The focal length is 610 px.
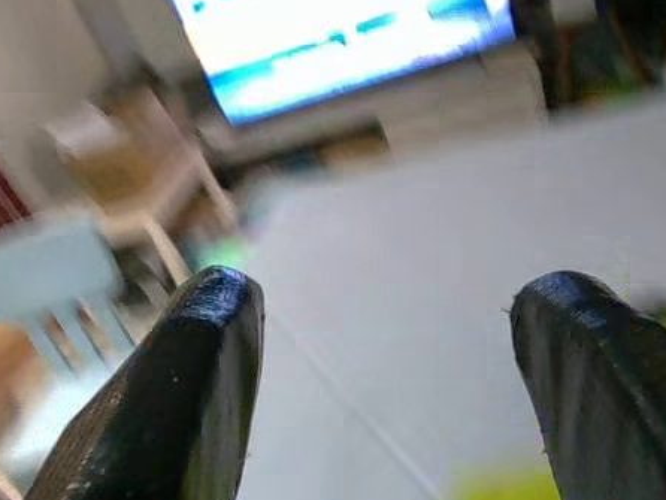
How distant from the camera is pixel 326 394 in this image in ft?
1.43

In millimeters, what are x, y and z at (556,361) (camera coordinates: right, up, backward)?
(33, -16, -87)

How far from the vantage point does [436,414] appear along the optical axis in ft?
1.27

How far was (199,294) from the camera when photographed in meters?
0.09

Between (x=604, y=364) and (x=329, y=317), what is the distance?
44.9 centimetres

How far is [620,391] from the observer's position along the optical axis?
0.07 metres

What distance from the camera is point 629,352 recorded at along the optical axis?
7.0 centimetres

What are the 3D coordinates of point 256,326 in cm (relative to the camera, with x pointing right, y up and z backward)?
(-1.2, -1.2, -9.7)

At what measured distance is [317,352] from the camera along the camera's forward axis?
1.578 ft

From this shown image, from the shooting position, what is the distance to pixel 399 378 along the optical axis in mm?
426

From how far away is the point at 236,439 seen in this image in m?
0.08

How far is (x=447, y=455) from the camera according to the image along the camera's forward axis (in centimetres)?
35.6

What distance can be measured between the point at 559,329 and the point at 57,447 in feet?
0.22

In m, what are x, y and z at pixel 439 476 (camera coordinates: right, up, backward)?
(0.063, -0.132, -0.346)
